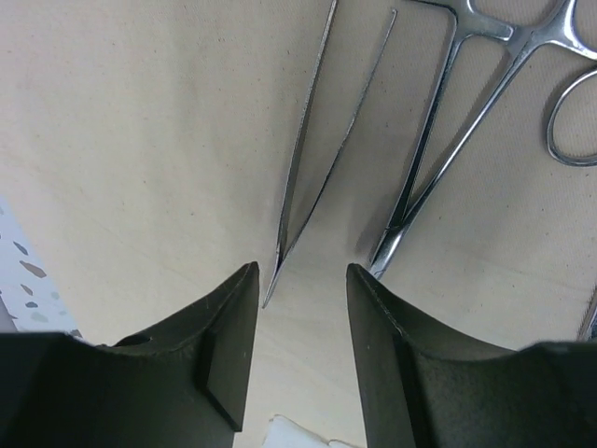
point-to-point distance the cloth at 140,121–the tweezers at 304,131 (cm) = 7
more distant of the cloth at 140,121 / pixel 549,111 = cloth at 140,121
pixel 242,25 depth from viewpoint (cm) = 12
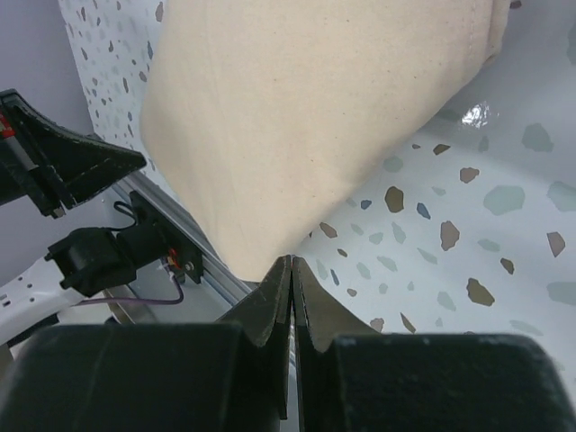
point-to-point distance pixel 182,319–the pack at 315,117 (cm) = 63
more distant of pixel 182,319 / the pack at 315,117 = pixel 182,319
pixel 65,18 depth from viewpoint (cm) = 52
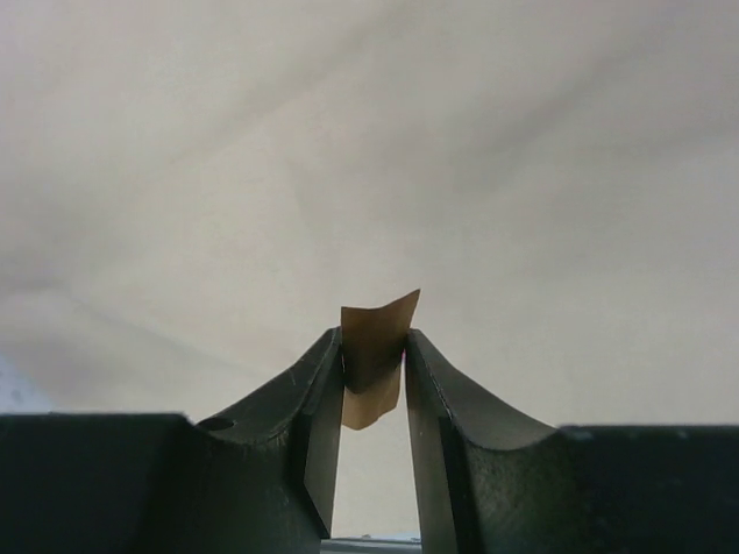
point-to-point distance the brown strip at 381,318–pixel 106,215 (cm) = 22
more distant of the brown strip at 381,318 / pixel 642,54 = pixel 642,54
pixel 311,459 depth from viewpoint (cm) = 8
